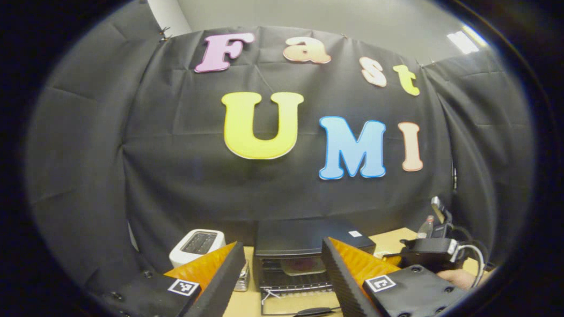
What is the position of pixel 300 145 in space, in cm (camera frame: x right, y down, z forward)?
(7.9, -6.4, 71.3)

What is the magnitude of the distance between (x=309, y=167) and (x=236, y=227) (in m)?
0.436

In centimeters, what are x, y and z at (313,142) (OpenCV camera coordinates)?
(13.5, -7.6, 72.0)

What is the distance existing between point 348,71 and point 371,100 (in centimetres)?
21.4

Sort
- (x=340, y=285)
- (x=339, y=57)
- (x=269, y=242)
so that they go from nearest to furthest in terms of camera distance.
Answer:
(x=340, y=285) → (x=269, y=242) → (x=339, y=57)

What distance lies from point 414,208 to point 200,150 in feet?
3.975

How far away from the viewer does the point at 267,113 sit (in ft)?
2.331

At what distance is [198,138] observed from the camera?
25.96 inches

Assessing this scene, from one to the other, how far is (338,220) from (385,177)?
0.387 metres

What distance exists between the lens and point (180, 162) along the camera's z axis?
2.116ft

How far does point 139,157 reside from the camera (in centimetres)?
60.2

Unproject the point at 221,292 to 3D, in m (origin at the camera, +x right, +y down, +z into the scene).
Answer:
(-0.036, 0.089, 0.067)

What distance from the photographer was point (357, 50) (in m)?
0.779

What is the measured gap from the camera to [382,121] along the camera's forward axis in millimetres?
766

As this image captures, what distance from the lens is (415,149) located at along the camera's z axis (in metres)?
0.777

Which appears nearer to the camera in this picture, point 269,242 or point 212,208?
point 269,242

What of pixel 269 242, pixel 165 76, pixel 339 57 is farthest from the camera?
pixel 339 57

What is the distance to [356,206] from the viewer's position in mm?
730

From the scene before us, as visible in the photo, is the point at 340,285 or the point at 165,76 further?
the point at 165,76

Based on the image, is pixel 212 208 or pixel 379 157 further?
pixel 379 157

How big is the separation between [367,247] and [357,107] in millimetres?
694

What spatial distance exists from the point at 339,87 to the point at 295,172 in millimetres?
518

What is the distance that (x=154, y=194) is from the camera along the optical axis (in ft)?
2.039
